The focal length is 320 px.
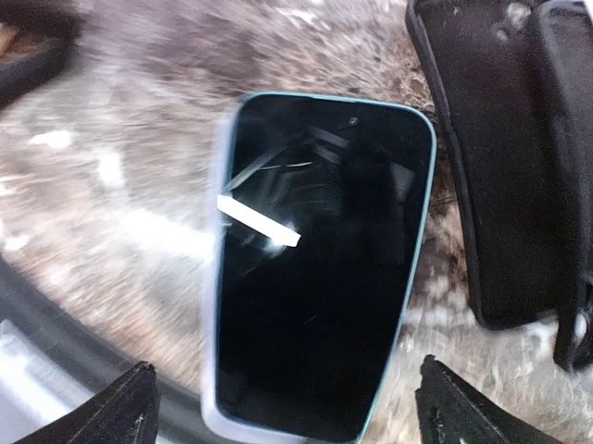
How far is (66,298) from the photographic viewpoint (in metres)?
0.145

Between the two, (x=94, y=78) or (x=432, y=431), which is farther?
(x=94, y=78)

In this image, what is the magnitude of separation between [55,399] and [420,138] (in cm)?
26.2

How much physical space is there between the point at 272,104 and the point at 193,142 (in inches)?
1.70

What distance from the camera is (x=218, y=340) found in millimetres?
120

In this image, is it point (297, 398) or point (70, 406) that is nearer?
point (297, 398)

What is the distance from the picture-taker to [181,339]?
0.139m

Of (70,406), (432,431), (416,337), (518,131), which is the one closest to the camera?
(432,431)

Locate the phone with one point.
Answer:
(320, 268)

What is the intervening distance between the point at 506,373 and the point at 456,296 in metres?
0.059

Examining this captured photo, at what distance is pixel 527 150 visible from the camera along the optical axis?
10.3 cm

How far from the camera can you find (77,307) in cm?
14.5

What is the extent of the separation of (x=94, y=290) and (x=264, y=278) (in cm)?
9.8

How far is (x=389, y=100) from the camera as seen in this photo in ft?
0.383

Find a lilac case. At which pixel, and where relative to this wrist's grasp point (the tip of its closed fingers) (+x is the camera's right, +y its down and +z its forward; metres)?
[216,279], offset (-0.027, -0.030, 0.023)

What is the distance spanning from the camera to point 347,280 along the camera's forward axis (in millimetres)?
110

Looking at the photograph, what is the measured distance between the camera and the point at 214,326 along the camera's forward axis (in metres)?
0.119

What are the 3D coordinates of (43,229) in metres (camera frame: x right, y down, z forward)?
(-0.138, 0.004, 0.143)

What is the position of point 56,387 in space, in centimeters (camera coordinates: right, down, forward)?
(-15.6, 11.1, 15.4)
